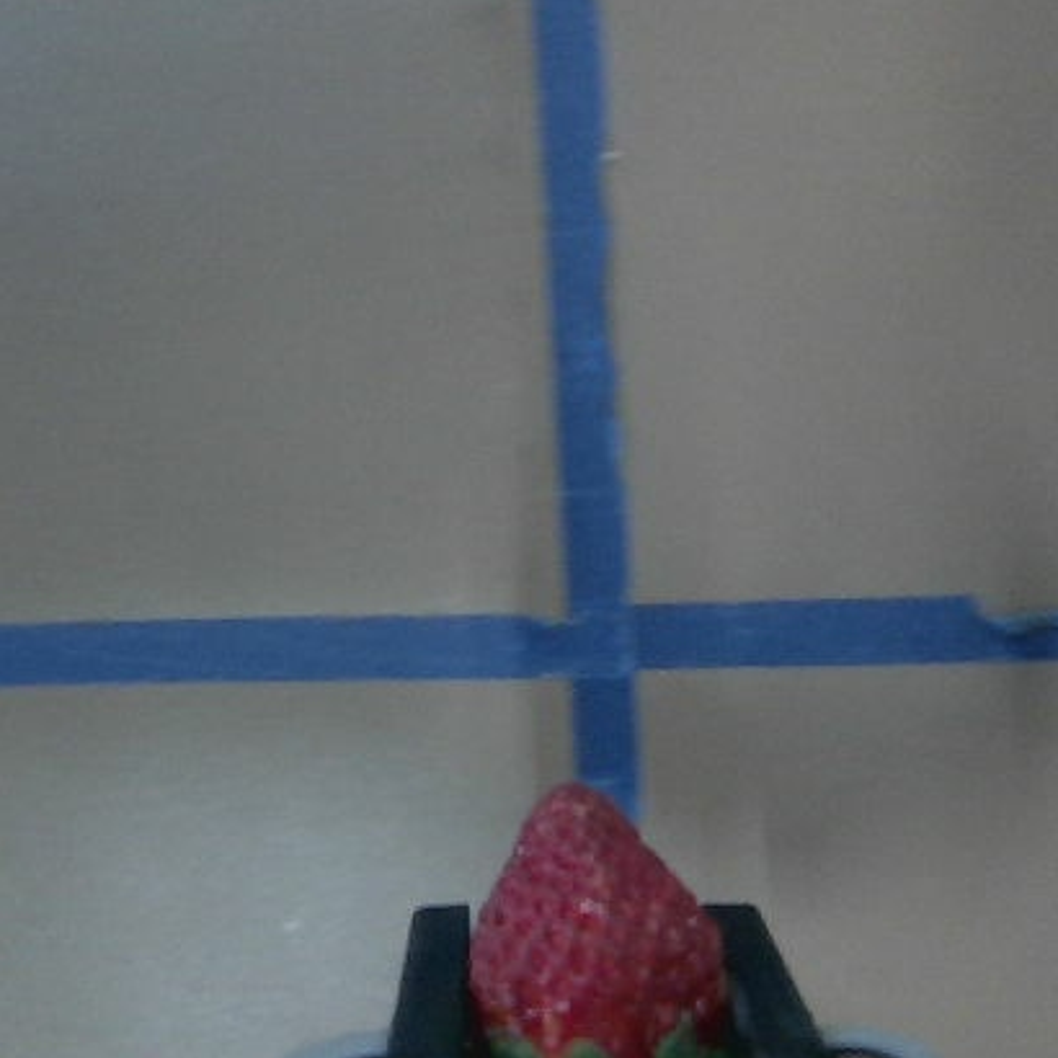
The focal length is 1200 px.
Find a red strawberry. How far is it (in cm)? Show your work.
Pixel: (597, 966)
Endpoints: (471, 960), (721, 947)
Size in the image = √((721 − 471)² + (960 − 947)²) = 250 px
Actual size ≈ 2.9 cm
Depth = focal length × actual size ÷ size in the image = 1200 × 2.9 ÷ 250 = 13.9 cm
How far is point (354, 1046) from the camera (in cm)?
18.7
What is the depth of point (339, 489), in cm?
18.0
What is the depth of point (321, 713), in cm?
18.3
